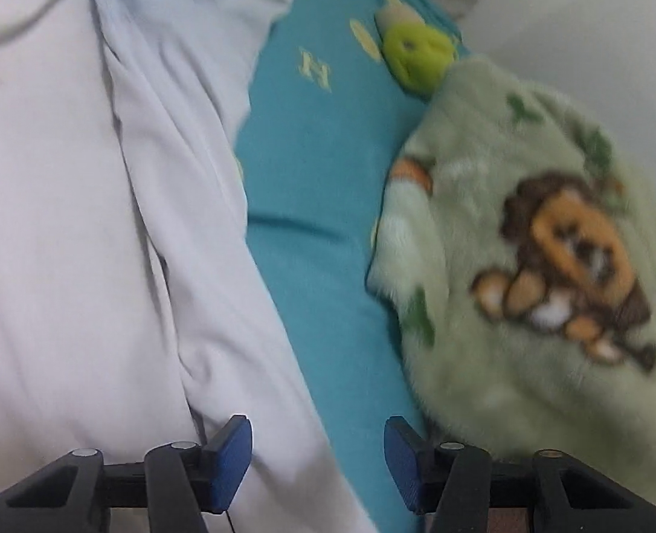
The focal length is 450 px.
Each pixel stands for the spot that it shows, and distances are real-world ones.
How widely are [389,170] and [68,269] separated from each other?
13.33 inches

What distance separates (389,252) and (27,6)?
1.039 ft

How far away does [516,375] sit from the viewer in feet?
1.095

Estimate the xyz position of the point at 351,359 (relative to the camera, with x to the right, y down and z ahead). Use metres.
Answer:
(0.015, 0.060, 0.284)

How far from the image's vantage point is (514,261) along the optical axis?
37.2 centimetres

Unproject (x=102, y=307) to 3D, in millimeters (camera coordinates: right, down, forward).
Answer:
(-92, 15, 167)

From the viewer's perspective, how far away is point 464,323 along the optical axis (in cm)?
36.8

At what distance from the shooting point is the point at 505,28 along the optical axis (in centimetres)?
123.6

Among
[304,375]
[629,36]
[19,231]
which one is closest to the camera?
[19,231]

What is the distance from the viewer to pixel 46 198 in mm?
174

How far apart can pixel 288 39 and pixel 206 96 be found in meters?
0.207

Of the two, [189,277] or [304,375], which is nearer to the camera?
[189,277]

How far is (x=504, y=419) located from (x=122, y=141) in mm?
312

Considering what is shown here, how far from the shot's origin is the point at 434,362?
0.325 m

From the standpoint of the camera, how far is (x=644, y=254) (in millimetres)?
391

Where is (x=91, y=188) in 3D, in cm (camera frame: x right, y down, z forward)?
(-11.0, -3.9, 18.9)

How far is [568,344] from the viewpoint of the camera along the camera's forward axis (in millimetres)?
324

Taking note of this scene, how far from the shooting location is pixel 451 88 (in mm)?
471

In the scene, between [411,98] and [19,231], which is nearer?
[19,231]

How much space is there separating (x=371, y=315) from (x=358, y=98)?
265mm

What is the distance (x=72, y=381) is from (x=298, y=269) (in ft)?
0.529

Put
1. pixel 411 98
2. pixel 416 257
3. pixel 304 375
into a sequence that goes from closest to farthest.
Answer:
pixel 304 375, pixel 416 257, pixel 411 98

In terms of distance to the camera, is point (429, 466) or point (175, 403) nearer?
point (429, 466)
